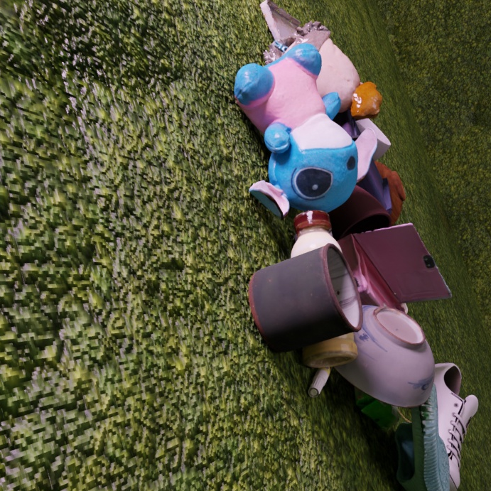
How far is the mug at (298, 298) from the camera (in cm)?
61.5
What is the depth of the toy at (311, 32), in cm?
90.3
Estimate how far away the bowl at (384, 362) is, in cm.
73.5
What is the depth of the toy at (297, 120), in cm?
74.5
